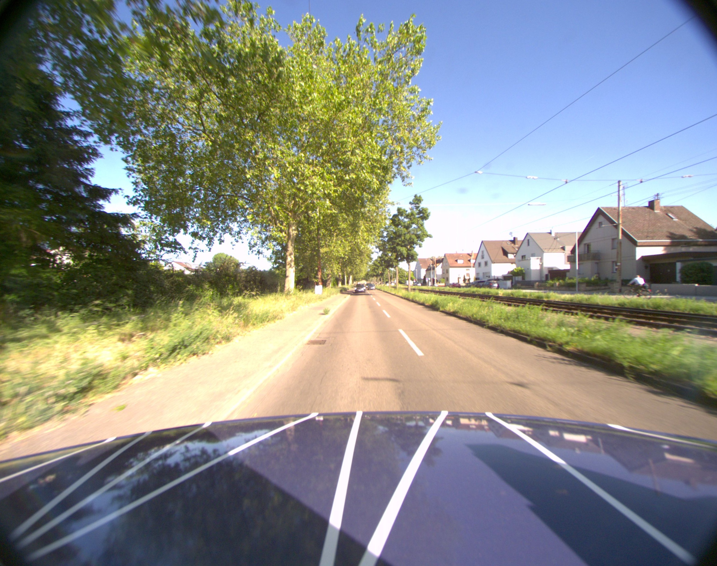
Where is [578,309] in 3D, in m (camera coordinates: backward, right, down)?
(-15.02, 13.03, 1.38)

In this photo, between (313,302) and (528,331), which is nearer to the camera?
(528,331)

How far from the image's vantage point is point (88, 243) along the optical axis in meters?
8.69

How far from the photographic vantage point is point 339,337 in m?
7.94

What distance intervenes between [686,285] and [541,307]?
1496 centimetres

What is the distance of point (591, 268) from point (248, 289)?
41.0m

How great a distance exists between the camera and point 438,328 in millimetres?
9757

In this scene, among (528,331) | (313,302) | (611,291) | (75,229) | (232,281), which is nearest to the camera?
(528,331)

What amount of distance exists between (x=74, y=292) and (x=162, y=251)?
49.0 feet

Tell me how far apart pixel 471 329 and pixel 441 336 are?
163 cm

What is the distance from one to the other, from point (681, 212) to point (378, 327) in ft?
152

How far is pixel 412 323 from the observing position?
11.1 m

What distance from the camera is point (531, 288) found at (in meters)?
39.4

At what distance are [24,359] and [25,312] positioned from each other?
4.69 meters

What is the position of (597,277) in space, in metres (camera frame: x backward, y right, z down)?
(-32.34, 30.48, -1.09)

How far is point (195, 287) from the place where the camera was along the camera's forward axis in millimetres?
15080

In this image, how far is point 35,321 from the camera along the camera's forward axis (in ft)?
24.9

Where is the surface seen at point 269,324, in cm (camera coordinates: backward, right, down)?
(-928, -336, 141)

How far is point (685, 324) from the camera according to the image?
10.1 m

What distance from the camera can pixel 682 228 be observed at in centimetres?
2962

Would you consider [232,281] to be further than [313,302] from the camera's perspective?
Yes

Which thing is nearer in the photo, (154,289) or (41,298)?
(41,298)

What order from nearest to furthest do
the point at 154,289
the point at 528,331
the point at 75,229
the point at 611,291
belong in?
the point at 528,331
the point at 75,229
the point at 154,289
the point at 611,291
